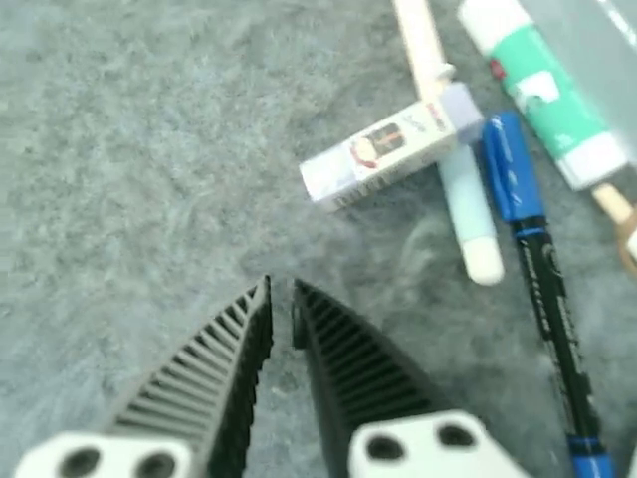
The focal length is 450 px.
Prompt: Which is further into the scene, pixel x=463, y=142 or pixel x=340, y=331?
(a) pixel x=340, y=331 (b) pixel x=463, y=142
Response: b

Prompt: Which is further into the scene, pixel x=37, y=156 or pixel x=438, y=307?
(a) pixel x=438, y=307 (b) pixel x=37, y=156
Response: b

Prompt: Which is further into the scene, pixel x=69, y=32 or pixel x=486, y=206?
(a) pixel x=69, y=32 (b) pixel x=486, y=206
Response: a

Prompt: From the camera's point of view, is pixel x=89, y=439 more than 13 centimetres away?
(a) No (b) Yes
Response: a

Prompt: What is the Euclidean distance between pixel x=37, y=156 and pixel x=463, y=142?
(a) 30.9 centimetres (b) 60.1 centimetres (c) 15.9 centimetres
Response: c

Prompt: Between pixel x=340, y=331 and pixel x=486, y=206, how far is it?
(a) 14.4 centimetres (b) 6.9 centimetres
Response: b

